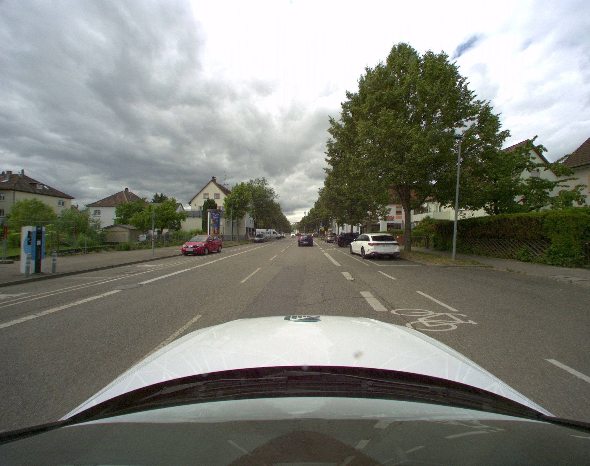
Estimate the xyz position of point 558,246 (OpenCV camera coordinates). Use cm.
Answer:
(1012, 59, 861)

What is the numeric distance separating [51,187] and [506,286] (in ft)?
238

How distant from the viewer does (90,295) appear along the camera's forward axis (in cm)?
557

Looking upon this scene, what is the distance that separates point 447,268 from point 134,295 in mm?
10853

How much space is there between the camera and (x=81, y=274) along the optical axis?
28.6 ft

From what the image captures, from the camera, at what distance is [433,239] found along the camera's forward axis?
16.7 m

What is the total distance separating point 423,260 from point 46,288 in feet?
46.4

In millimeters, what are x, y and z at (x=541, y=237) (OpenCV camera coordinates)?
(10574, 235, 9621)

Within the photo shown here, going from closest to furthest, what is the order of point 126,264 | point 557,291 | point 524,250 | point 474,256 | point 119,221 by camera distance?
point 557,291
point 524,250
point 126,264
point 474,256
point 119,221

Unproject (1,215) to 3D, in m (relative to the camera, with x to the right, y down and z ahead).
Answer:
(-53.38, -2.80, 39.64)

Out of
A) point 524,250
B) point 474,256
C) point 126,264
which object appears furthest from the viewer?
point 474,256

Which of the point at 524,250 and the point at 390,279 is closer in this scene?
the point at 390,279

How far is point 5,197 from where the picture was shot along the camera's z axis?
3957 centimetres

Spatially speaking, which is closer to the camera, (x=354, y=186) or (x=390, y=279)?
(x=390, y=279)

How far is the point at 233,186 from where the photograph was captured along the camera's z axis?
110ft

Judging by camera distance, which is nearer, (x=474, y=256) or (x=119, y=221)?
(x=474, y=256)

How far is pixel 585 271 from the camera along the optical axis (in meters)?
7.50

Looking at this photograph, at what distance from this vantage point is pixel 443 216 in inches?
1219

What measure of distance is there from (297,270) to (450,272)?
5730 millimetres

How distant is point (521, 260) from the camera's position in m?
10.1

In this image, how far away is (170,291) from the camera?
19.6 ft

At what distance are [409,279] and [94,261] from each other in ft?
49.2

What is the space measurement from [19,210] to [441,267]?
51.6m
